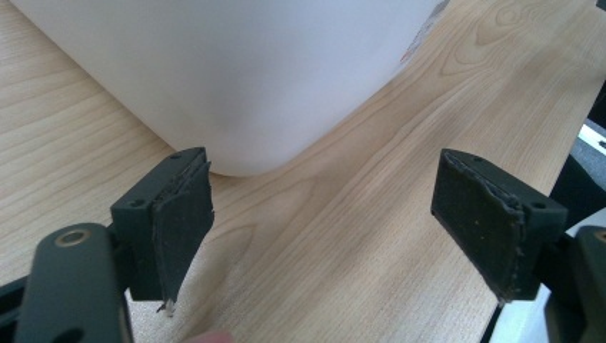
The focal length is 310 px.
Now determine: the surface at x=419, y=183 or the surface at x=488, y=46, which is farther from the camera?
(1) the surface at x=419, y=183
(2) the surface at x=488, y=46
(2)

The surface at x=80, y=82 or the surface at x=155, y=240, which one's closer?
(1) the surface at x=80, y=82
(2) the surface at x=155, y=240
(2)

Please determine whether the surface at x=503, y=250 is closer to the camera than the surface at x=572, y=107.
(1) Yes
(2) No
(1)

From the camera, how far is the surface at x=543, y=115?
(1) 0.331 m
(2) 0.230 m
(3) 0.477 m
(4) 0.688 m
(2)

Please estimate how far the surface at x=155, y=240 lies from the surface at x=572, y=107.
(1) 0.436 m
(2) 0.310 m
(2)

